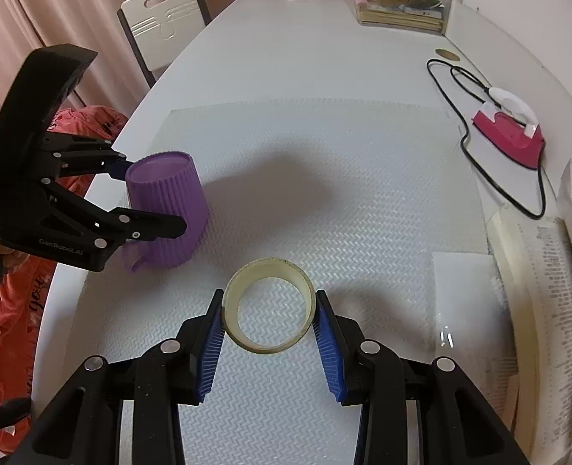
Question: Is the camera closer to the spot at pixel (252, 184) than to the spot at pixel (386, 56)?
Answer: Yes

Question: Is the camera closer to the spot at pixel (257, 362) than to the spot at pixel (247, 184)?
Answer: Yes

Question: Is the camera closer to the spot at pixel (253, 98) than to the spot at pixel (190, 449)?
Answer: No

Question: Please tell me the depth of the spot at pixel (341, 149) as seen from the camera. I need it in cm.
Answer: 22.9

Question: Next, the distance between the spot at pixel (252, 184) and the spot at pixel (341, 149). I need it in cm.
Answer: 8.8

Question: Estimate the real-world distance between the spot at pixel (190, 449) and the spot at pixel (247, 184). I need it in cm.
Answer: 22.0

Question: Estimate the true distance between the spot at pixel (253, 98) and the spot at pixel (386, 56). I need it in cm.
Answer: 22.6

